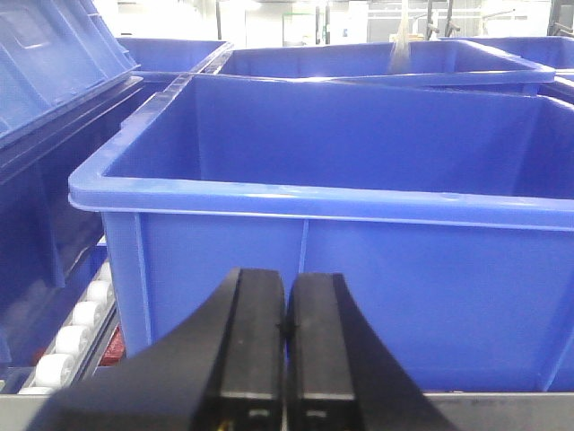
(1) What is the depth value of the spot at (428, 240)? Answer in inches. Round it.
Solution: That's 11 in.
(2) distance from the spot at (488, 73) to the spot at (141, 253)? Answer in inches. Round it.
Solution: Around 20 in, point to point.
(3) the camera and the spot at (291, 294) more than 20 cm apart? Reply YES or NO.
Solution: NO.
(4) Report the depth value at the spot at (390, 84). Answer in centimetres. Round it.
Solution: It's about 60 cm away.
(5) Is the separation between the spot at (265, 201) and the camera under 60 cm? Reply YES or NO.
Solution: YES.
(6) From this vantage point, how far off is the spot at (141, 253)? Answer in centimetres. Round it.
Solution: Maybe 28 cm.
